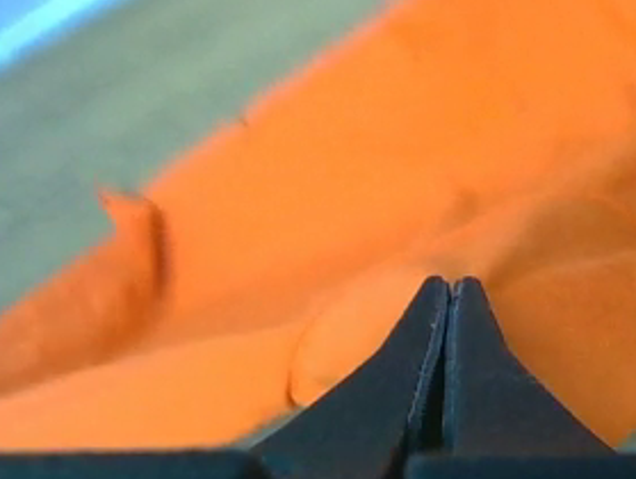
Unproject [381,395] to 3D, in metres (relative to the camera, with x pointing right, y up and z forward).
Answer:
(0.007, -0.016, 0.095)

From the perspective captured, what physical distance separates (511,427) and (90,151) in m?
0.774

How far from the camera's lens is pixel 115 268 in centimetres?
69.6

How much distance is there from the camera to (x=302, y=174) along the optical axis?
0.623 meters

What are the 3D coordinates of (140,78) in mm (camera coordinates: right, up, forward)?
(-147, 137, 791)

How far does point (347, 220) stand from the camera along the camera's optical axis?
0.588 meters

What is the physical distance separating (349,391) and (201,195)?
597 mm

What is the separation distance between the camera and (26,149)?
2.926ft

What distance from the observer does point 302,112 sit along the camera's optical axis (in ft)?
2.072

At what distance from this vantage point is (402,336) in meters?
0.115

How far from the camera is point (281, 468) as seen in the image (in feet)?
0.252

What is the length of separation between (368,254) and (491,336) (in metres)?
0.456

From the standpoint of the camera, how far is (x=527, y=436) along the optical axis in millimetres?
81

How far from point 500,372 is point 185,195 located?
0.611m

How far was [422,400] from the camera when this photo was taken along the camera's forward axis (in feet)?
0.312

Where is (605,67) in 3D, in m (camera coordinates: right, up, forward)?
(0.160, 0.096, 0.479)

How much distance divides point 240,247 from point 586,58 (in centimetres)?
28.2

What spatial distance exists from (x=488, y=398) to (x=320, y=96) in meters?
0.543
